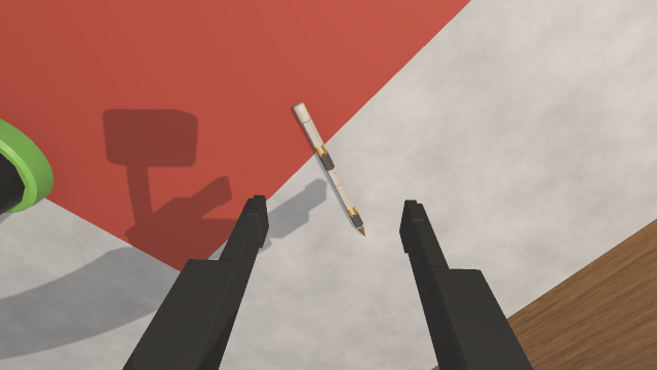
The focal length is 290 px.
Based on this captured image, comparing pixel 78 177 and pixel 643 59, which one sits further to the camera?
pixel 78 177

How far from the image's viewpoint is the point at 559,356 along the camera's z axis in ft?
5.029

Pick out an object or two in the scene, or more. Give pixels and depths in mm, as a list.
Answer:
- pencil (329, 164): 236 mm

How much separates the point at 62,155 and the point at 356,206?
26.0 cm

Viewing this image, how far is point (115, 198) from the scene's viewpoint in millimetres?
270

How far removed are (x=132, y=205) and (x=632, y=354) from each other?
91.72 inches

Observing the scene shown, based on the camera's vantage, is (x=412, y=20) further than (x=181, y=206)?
No

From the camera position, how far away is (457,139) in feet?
0.757

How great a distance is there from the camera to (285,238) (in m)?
0.292

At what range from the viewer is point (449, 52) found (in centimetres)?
19.8

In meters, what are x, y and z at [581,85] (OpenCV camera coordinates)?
(0.182, -0.071, 0.207)

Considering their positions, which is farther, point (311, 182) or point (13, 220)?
point (13, 220)

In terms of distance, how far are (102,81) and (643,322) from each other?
214.8cm

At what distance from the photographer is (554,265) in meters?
0.301

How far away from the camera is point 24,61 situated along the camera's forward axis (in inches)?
8.18

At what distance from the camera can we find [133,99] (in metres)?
0.220

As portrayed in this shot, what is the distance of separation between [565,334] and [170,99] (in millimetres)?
1952

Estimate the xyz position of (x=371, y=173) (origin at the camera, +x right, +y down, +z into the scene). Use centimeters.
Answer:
(3.7, -1.0, 24.9)
